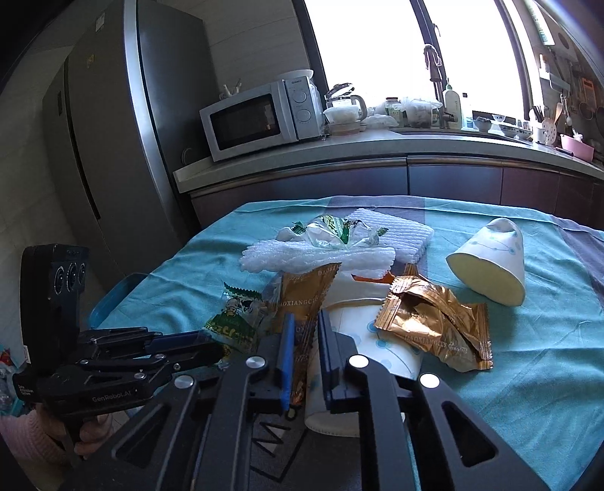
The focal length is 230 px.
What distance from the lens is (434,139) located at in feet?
1.63

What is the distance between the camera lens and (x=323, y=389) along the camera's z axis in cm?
7.1

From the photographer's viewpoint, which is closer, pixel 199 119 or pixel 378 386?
pixel 378 386

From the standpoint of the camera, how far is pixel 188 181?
27.26 inches

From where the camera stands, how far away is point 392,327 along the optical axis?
0.12 metres

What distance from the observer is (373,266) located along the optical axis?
0.15m

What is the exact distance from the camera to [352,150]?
1.857ft

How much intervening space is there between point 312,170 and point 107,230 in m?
0.95

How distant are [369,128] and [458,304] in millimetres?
1042

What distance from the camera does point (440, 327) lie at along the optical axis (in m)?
0.12

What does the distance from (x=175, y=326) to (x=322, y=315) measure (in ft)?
0.64

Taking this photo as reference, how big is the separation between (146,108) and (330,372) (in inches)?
35.44

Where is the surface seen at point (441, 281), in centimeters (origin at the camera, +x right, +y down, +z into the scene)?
(13.7, 2.0, 20.1)

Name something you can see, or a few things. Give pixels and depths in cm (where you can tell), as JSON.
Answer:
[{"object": "kitchen counter", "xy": [378, 151], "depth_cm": 55.3}, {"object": "gold-brown wrapper", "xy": [306, 298], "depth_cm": 12.7}, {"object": "tall fridge", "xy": [113, 132]}, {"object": "blue bin", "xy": [113, 298], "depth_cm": 44.2}, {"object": "toppled paper cup", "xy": [362, 351]}, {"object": "microwave", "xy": [261, 117], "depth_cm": 72.2}]

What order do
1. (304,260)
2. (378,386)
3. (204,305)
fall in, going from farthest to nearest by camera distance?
1. (204,305)
2. (304,260)
3. (378,386)

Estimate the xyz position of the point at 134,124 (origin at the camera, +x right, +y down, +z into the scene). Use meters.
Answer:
(-0.549, -0.446, 0.499)

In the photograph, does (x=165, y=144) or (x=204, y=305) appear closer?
(x=204, y=305)

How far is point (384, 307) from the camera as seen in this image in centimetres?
12.8
